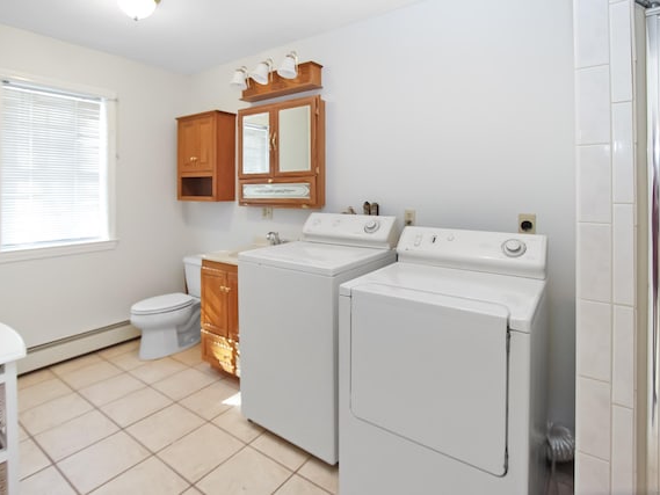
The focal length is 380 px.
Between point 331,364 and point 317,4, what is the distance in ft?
6.56

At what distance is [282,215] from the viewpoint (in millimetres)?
2928

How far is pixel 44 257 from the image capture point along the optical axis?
9.10ft

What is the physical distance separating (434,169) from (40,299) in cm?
291

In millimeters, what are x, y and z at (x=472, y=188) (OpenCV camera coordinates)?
(777, -322, 2047)

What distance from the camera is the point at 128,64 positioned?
3113mm

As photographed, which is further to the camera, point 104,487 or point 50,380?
point 50,380

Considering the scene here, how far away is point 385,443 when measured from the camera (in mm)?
1434

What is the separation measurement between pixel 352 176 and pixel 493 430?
1726 millimetres

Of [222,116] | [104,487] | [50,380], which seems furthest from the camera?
[222,116]

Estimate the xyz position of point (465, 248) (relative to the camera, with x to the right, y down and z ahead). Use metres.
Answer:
(0.65, 0.01, 1.80)

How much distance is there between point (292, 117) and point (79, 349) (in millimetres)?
2439

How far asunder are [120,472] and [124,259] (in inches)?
75.2

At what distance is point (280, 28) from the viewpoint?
8.22 feet

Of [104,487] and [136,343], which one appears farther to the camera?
[136,343]

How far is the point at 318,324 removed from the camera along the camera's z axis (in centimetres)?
171

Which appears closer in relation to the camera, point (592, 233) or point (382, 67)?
point (592, 233)

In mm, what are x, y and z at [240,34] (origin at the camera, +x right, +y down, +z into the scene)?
(-616, -1475, 2603)

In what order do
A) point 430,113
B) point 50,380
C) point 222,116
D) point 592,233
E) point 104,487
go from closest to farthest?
1. point 592,233
2. point 104,487
3. point 430,113
4. point 50,380
5. point 222,116

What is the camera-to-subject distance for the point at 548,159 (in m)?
1.82

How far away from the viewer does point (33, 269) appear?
272 cm

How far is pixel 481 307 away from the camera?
48.6 inches

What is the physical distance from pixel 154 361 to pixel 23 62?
7.55 ft
